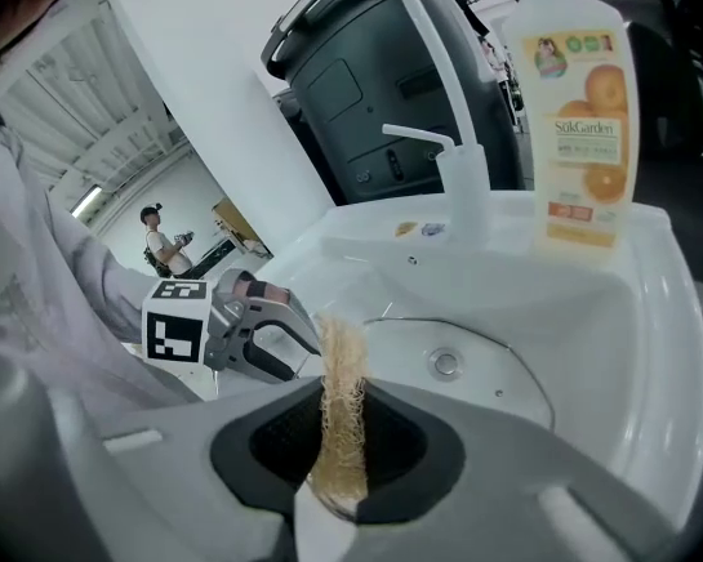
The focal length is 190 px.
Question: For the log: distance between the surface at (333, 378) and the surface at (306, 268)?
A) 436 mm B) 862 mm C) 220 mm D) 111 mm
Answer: A

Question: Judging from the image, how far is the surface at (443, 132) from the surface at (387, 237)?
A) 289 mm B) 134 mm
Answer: A

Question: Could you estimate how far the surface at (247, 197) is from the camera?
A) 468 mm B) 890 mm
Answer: A

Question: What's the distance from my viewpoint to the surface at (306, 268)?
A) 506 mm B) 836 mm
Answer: A

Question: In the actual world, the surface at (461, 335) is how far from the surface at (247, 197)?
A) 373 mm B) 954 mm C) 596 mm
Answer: C

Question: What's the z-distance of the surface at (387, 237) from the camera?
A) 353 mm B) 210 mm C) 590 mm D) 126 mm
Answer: A

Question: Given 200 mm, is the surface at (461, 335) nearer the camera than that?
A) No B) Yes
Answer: A

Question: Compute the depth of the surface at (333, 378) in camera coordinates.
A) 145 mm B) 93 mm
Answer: B

